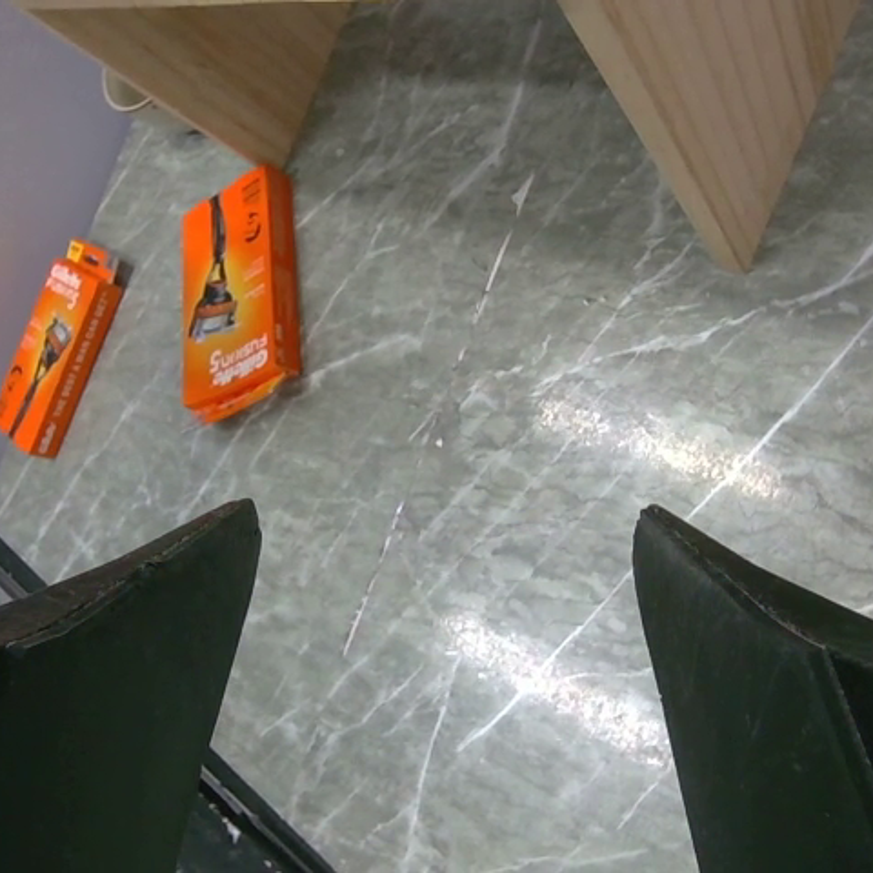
gripper to the orange cardboard razor pack located at (x=240, y=295): go left or go right? Answer: With respect to the fingers, the orange cardboard razor pack located at (x=240, y=295) is located on the left.
find the forward offset of the orange cardboard razor pack located at (x=240, y=295) from the fingertips along the gripper's pointing direction
(in cm) Roughly is fine. Answer: The forward offset of the orange cardboard razor pack located at (x=240, y=295) from the gripper's fingertips along the gripper's pointing direction is 34 centimeters.
